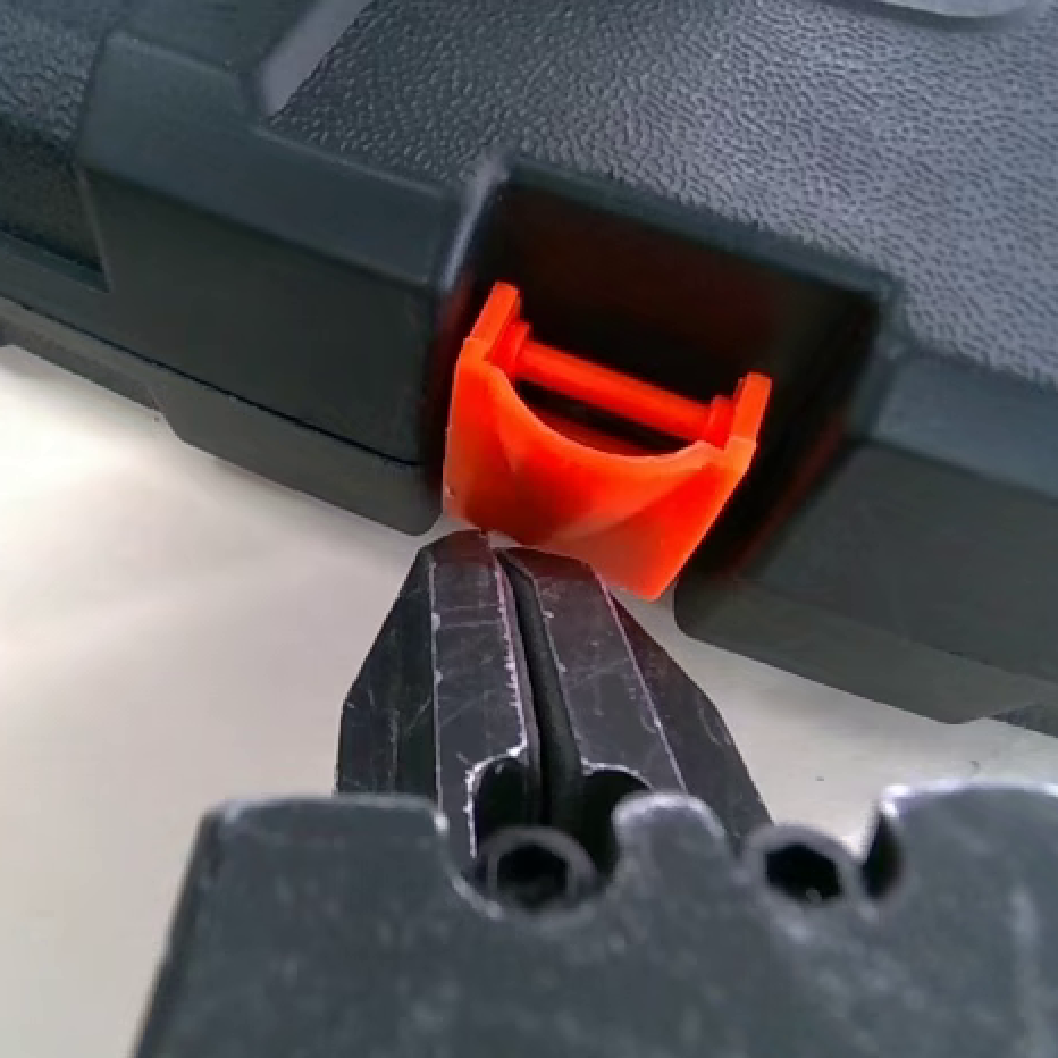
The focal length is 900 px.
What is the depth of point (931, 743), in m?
0.106
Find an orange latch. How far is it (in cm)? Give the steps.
Position in the image: (609, 450)
Opposite edges: (450, 395), (732, 497)
Span in the image = √((732 − 450)² + (497 − 395)²) = 300 px
True span ≈ 2.5 cm
Depth = focal length × true span / span in the image = 900 × 2.5 / 300 = 7.5 cm
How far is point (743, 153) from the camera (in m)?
0.071
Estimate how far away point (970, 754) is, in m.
0.106
